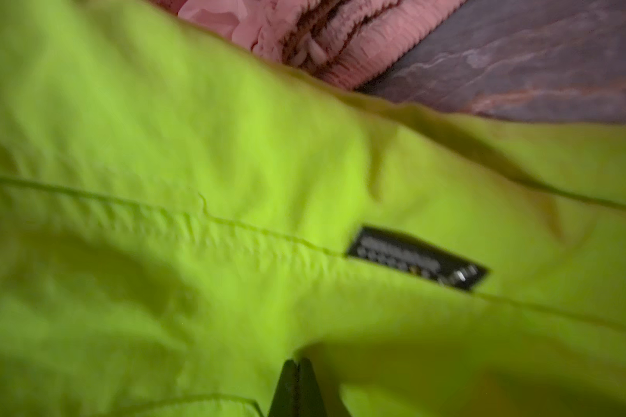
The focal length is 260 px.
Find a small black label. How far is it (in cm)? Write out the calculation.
Position in the image: (416, 259)
Edges: (354, 238), (483, 278)
Size in pixels = √((483 − 354)² + (278 − 238)²) = 135 px
Real size ≈ 4.3 cm
Distance = focal length × real size ÷ size in pixels = 260 × 4.3 ÷ 135 = 8.3 cm
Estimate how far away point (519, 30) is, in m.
0.11
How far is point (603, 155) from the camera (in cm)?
8.1
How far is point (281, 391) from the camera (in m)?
0.08
